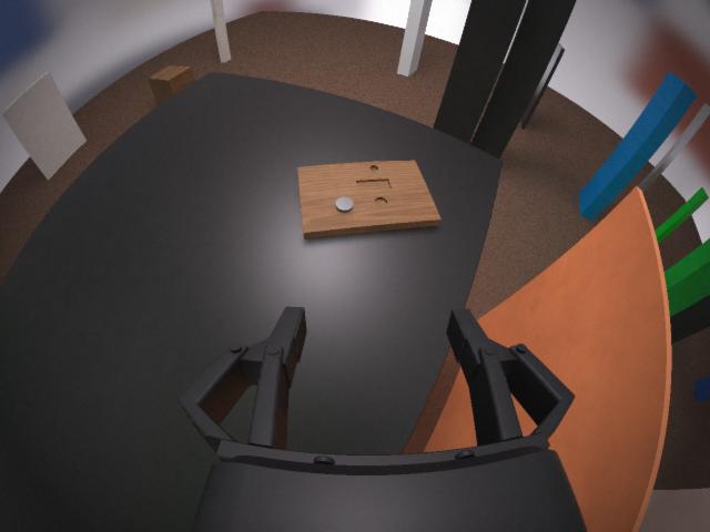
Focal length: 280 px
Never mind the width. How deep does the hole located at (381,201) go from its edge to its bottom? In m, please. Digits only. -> 0.005
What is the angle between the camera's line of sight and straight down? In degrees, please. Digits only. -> 28
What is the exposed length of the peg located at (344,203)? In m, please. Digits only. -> 0.007
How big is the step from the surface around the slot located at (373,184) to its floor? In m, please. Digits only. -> 0.005
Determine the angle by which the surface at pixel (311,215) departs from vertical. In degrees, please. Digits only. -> 90
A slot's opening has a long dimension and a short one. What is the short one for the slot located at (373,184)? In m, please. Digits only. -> 0.022
